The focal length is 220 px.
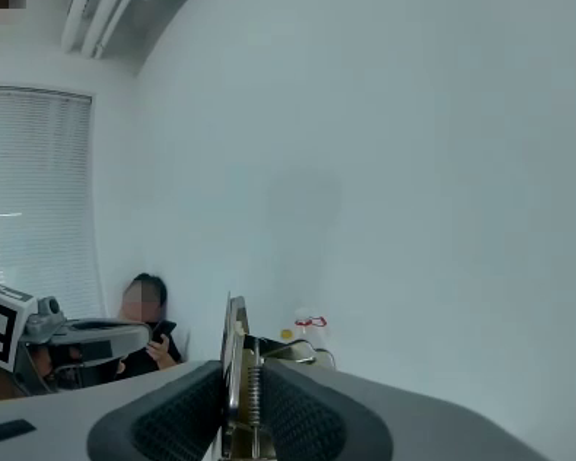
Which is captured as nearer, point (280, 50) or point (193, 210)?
point (280, 50)

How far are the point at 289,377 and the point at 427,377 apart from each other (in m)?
0.44

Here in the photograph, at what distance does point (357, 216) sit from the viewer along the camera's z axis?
1.402 feet

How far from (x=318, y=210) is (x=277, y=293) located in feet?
0.76

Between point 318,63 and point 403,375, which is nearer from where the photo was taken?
point 403,375

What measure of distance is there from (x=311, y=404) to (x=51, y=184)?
1.45 metres

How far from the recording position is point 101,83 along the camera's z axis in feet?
3.25

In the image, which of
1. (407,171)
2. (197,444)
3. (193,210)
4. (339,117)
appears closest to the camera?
(197,444)

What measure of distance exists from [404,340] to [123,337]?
0.46m

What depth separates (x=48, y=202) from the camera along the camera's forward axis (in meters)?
0.74

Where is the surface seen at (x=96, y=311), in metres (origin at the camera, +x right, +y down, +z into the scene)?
(-0.995, 0.416, 0.843)

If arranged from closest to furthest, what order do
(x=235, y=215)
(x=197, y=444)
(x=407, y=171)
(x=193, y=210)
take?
(x=197, y=444), (x=407, y=171), (x=235, y=215), (x=193, y=210)

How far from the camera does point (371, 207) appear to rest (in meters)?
0.41

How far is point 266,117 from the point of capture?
1.743 ft

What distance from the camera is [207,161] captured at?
2.194 ft

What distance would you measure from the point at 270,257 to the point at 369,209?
10.30 inches

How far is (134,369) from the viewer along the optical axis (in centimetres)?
66.3

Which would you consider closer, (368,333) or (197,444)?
(197,444)

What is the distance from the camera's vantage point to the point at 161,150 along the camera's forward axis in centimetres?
84.8

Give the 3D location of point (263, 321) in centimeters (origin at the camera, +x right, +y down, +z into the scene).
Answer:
(-6.4, 25.2, 57.5)

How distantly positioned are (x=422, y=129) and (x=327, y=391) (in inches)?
16.84

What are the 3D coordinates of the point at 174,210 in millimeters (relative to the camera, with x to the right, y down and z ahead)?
(-448, -86, 802)

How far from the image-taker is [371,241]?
415 mm
